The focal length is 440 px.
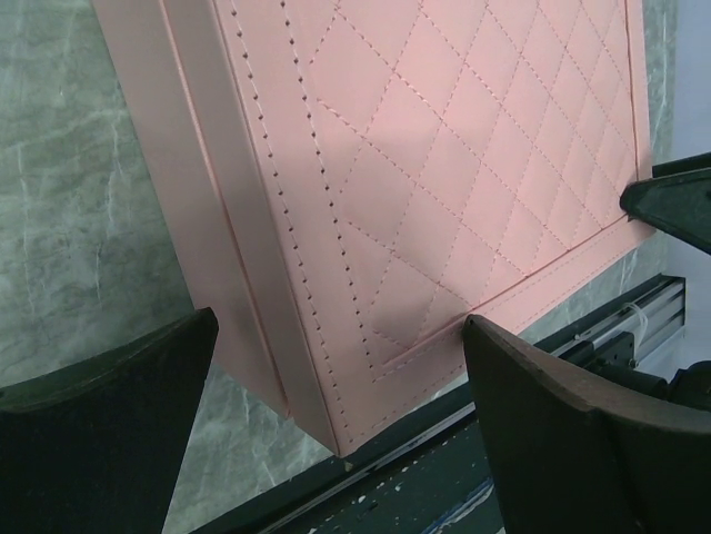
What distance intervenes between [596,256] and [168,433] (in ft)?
0.63

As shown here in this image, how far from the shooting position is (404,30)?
0.13 meters

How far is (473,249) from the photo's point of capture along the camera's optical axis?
0.497 ft

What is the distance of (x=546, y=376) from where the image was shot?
0.09m

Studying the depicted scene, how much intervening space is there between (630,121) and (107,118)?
0.803ft

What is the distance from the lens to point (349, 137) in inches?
4.62

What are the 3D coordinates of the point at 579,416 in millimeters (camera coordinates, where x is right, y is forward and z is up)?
(37, 71, -24)

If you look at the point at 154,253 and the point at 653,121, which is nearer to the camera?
the point at 154,253

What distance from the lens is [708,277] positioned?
58.4cm

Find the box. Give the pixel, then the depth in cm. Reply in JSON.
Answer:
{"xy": [444, 167], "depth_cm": 14.0}

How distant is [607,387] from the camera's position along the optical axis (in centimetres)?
8.5

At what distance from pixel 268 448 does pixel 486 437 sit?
0.497ft

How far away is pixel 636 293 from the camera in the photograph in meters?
0.53

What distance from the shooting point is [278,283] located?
0.11m

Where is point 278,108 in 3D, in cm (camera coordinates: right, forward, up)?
(-1.8, 10.4, 3.9)

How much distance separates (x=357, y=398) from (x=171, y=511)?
147mm

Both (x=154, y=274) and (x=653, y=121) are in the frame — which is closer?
(x=154, y=274)

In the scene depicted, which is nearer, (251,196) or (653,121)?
(251,196)
